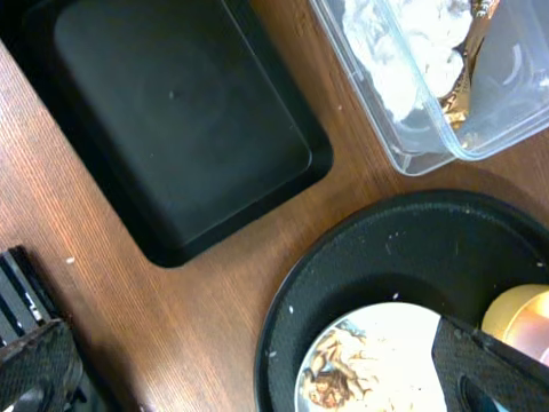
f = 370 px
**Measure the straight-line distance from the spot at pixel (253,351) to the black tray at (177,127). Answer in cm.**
About 23.1 centimeters.

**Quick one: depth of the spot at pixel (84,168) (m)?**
Depth: 0.330 meters.

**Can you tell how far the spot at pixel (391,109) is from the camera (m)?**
The camera is 0.355 meters from the spot at pixel (391,109).

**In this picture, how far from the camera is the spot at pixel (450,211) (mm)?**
I'd estimate 384 millimeters.

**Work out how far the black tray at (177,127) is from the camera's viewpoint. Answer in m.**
0.339 meters.

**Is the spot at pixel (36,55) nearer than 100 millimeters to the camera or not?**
No

